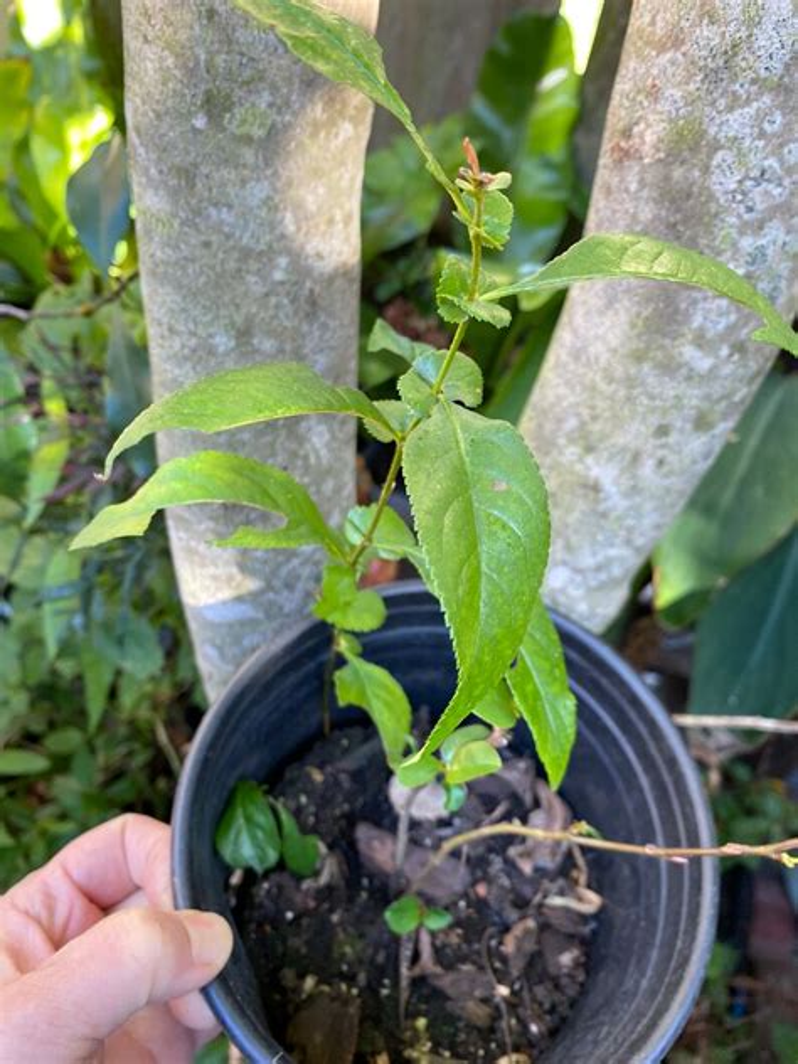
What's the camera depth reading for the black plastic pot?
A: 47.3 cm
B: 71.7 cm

A

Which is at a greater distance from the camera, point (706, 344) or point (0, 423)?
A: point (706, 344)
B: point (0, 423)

B

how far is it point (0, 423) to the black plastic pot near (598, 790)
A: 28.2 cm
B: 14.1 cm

A

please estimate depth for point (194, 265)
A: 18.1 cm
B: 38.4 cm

B

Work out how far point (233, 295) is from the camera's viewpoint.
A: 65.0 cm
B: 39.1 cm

B

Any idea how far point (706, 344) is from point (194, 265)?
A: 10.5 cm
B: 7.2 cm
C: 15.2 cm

C

